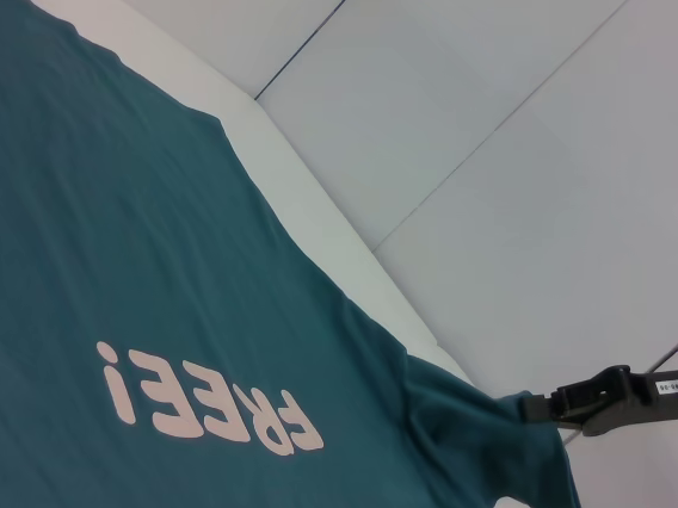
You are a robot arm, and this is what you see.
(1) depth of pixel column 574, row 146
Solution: 38.0 in.
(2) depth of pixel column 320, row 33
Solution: 47.8 in.
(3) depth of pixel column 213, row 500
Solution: 13.3 in.
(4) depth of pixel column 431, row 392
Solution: 24.0 in.
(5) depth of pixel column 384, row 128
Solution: 44.2 in.
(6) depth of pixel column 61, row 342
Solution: 13.3 in.
